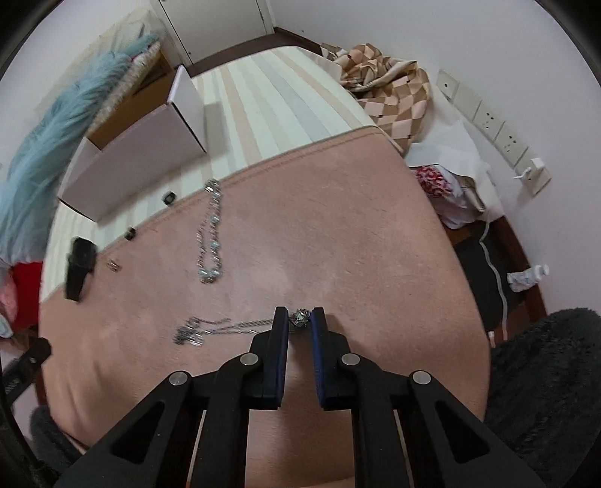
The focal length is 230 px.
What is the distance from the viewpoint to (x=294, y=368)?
0.125 m

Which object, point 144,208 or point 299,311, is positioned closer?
point 299,311

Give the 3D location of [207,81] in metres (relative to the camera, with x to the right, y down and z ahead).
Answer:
(-0.153, -0.290, 0.284)

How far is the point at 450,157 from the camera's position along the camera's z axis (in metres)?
0.423

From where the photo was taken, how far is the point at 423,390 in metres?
0.055

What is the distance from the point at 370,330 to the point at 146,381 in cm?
17.2

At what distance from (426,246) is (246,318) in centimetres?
12.6

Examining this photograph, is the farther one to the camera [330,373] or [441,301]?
[441,301]

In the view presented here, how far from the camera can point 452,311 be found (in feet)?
0.389

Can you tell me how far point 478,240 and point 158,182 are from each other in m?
0.741

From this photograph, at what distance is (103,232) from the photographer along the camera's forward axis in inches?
7.92

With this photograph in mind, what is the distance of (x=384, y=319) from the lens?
12.6 cm

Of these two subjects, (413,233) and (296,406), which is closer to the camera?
(296,406)

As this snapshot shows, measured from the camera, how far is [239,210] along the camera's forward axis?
0.558ft

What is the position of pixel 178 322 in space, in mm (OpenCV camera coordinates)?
(-87, 49, 147)

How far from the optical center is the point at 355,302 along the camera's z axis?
13.3 cm

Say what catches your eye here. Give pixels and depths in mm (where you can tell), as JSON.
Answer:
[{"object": "thin necklace", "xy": [222, 327]}, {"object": "pink mat", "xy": [338, 240], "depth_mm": 148}]

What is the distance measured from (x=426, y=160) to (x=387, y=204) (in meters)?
0.449
